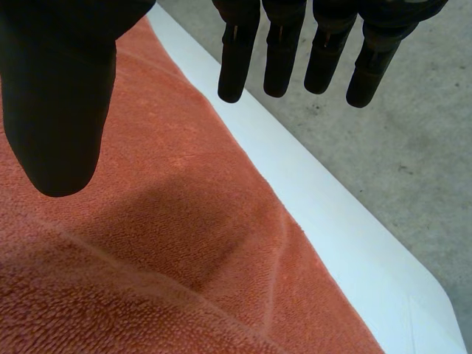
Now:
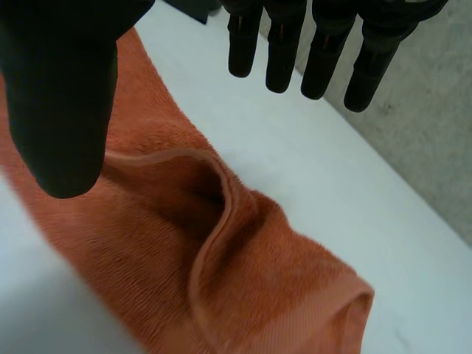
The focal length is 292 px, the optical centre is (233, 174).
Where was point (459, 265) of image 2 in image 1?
[384, 252]
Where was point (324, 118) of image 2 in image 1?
[257, 119]
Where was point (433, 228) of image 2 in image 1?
[361, 220]
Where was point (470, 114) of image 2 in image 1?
[385, 113]
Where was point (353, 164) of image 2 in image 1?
[285, 163]
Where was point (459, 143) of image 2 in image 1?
[378, 140]
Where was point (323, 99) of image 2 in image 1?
[256, 100]
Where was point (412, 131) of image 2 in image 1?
[339, 130]
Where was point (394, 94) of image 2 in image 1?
[320, 95]
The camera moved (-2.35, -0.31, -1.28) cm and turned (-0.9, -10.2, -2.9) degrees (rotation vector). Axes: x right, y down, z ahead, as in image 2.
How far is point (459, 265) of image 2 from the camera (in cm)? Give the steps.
Same point in image 1: (384, 252)
Lens distortion: small
Without the rotation = (384, 252) rotated by (0.9, 10.2, 2.9) degrees = (452, 266)
Disparity in x = 452 − 459 = -7 px, too small to triangulate
Estimated depth ≈ 45.9 cm
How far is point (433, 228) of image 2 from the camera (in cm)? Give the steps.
Same point in image 1: (361, 220)
Lens distortion: small
Without the rotation = (361, 220) rotated by (0.9, 10.2, 2.9) degrees = (426, 228)
Disparity in x = 426 − 433 = -7 px, too small to triangulate
Estimated depth ≈ 49.7 cm
